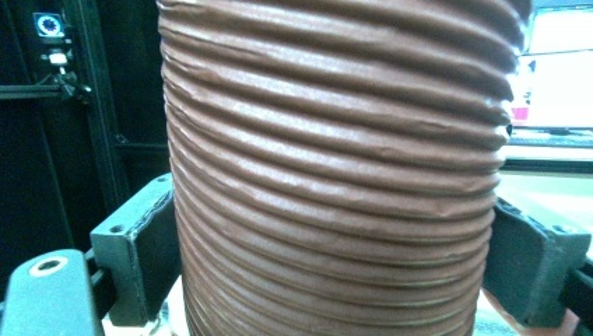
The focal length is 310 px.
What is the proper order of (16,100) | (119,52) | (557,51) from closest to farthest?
(16,100), (119,52), (557,51)

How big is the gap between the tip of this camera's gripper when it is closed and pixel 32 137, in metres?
1.224

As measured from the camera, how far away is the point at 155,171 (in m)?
1.203

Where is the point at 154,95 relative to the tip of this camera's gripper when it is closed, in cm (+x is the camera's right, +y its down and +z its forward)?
(-53.5, -27.4, 101.7)

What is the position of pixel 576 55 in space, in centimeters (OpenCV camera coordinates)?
(127.9, -51.1, 137.7)

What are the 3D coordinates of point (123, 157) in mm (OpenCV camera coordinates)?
(-685, -40, 1206)

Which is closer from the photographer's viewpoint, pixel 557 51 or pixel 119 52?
pixel 119 52

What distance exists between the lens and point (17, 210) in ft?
3.144

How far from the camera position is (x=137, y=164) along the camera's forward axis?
1214mm

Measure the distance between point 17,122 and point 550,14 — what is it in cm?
211.8

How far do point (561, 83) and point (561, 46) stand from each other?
0.539 feet

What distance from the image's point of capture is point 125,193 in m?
1.225

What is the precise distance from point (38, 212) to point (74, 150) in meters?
0.236

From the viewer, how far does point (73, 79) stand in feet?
3.335

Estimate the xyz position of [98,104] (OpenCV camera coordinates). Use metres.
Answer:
(-0.706, -0.227, 1.081)

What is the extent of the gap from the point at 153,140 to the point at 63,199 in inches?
14.55

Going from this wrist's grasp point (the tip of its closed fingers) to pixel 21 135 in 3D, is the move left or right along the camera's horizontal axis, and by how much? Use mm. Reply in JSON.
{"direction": "left", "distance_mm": 866}

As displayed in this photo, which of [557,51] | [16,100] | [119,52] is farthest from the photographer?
[557,51]

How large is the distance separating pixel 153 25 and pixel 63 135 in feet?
1.624

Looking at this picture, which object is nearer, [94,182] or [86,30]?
[86,30]

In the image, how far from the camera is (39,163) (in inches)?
39.65

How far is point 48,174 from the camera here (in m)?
1.036

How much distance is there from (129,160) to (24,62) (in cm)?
44.2

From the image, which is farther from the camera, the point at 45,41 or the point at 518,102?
the point at 518,102

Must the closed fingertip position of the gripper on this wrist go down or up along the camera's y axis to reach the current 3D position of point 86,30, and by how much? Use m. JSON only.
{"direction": "up", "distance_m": 0.464}

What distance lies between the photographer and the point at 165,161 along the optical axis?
1170 mm

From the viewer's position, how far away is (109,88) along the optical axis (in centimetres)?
111.9
